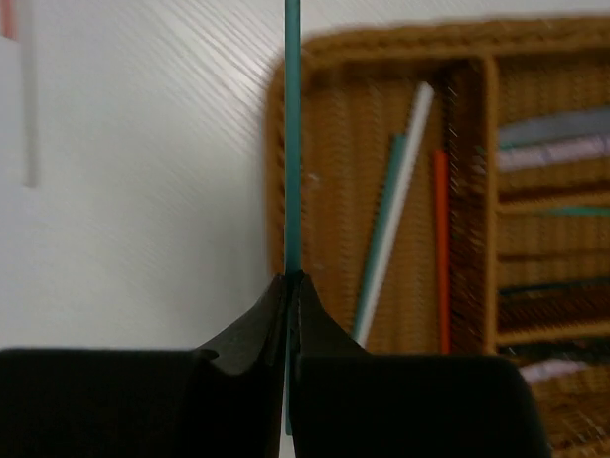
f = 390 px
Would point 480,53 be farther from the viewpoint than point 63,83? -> No.
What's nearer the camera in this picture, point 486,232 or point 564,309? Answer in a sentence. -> In the depth comparison of point 486,232 and point 564,309, the closer one is point 486,232.
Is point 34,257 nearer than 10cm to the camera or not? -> No.
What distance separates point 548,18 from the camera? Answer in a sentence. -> The distance between the camera and point 548,18 comes out to 20.9cm.
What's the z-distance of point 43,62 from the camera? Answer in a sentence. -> The photo places point 43,62 at a depth of 23.9cm.
